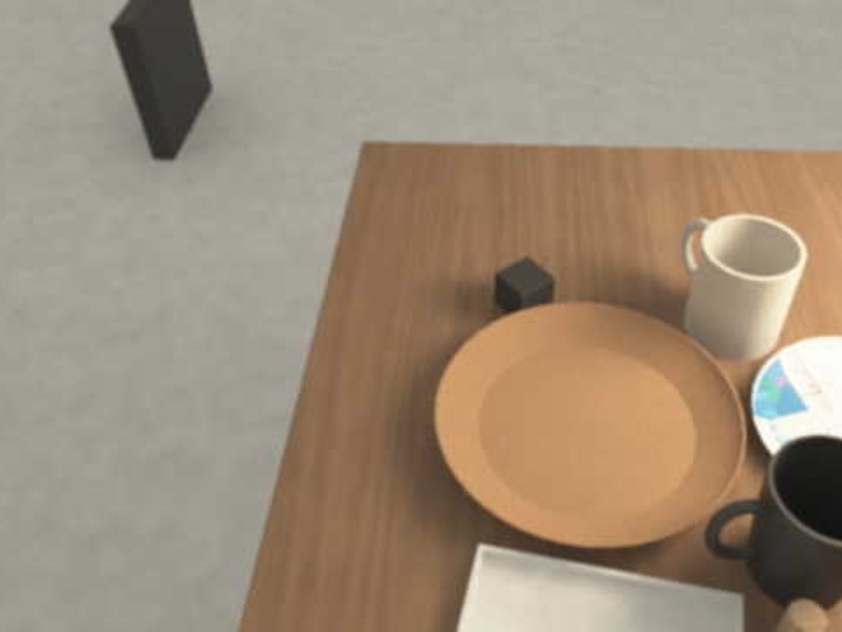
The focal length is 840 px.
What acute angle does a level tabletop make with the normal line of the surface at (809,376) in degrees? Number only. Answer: 89
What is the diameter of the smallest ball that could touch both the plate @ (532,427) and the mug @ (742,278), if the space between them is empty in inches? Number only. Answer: 0.8
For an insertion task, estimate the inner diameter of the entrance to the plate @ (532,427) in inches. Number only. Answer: 9.4
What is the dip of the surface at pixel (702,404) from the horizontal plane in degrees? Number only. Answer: 28
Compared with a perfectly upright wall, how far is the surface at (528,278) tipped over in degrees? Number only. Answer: 89
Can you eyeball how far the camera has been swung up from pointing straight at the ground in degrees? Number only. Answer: 45
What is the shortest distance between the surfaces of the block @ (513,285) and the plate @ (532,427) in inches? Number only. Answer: 0.2
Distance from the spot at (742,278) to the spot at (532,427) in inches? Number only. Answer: 8.1
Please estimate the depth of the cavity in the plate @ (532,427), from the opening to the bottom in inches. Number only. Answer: 0.8
